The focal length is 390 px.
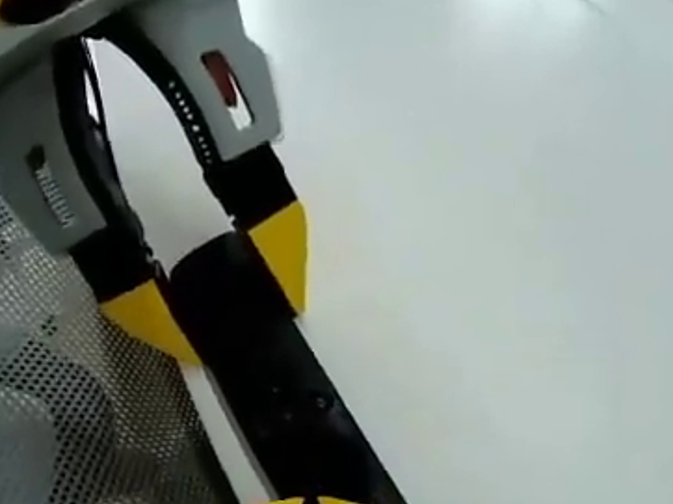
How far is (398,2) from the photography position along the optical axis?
30.6 cm

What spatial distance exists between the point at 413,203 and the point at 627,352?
0.13 meters

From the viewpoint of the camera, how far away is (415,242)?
17.3 centimetres

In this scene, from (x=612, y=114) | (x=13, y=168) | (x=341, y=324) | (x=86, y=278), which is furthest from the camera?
(x=612, y=114)

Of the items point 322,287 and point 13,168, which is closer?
point 13,168

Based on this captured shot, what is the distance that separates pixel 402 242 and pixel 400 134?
0.232 feet

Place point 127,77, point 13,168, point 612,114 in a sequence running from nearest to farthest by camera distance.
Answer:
point 13,168
point 612,114
point 127,77

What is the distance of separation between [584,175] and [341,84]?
0.16 meters

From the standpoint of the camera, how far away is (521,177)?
192mm

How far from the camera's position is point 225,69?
10.0cm

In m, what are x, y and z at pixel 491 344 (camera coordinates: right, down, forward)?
(0.064, 0.036, 0.148)

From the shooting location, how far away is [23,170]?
0.264 feet

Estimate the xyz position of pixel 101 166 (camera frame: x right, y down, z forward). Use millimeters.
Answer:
(-69, -29, 101)

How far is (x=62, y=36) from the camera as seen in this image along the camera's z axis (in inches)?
2.58

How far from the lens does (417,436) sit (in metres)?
0.13

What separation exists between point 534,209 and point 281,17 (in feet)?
0.85

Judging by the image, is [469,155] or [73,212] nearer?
[73,212]

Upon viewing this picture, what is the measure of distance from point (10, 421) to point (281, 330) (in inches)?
5.37

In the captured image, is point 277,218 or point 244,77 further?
point 277,218

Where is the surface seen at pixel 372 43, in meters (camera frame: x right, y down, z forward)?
(0.029, -0.157, 0.264)

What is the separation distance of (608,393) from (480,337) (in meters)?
0.07

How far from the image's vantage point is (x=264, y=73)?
10.4 cm

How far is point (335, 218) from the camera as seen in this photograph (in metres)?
0.18
